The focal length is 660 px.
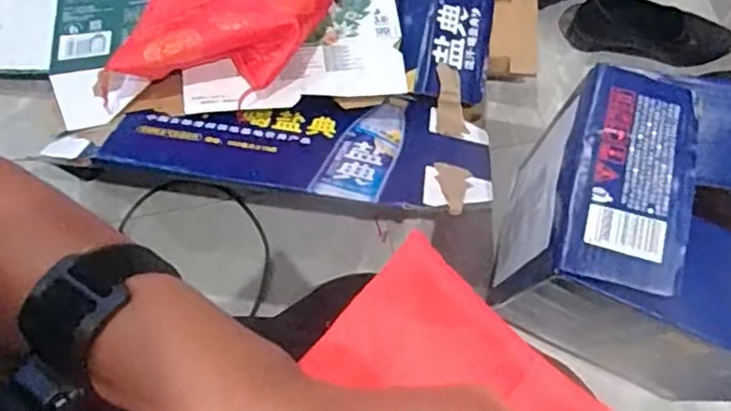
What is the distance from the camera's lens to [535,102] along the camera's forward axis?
2.875ft

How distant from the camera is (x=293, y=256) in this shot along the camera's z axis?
82.4cm

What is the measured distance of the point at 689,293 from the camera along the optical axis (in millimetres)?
505

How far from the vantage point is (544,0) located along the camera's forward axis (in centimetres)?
88.5

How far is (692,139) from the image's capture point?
1.755 feet

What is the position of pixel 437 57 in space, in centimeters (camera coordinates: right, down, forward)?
(9.4, -19.0, 81.9)

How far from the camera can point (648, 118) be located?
21.22 inches

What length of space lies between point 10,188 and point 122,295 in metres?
0.079

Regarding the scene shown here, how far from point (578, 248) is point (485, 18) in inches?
16.75

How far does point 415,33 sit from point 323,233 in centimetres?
28.2

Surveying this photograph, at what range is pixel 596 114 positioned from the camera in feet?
1.787

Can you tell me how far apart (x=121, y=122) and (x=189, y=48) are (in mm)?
106

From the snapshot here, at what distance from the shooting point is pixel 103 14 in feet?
2.580

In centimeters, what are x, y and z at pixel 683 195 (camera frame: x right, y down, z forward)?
(25.7, -0.9, 52.2)

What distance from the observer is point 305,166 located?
67.5 centimetres

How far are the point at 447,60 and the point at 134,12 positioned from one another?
1.273 ft

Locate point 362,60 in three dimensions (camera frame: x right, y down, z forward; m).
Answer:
(-0.002, -0.176, 0.777)

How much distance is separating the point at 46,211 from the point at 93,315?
0.060m
